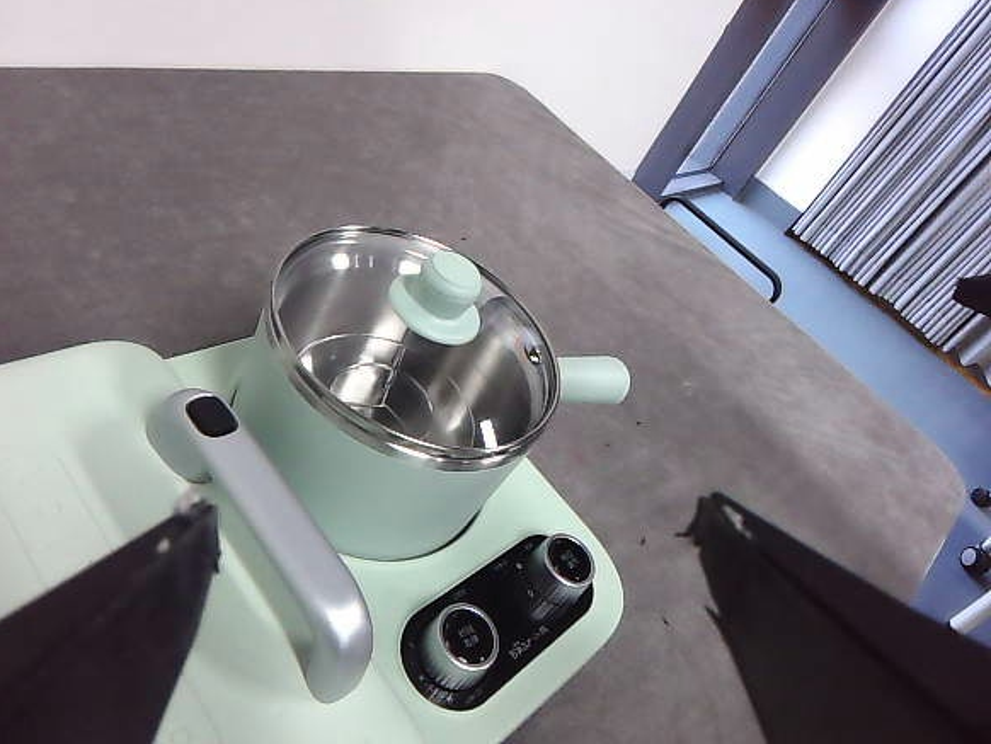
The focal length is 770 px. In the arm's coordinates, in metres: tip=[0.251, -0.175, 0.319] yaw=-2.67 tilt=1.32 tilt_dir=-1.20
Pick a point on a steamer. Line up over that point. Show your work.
Steamer: pixel (387, 457)
Spot straight below the gripper: below the image
Offset right in the image ≈ 0.021 m
Offset up in the image ≈ 0.162 m
Image right, in the arm's axes = (cos(yaw), sin(yaw)) = (cos(-2.67), sin(-2.67)) = (-0.891, -0.454)
Image up, in the arm's axes = (-sin(yaw), cos(yaw)) = (0.454, -0.891)
Move = offset right * image right + offset up * image up = 0.021 * (-0.891, -0.454) + 0.162 * (0.454, -0.891) = (0.055, -0.154) m
Target = tip + move = (0.251, -0.175) + (0.055, -0.154) = (0.306, -0.329) m
Distance to move = sqrt(0.055^2 + (-0.154)^2) = 0.164 m
Lined up already (within 0.02 m)? 0.164 >= 0.02, so no
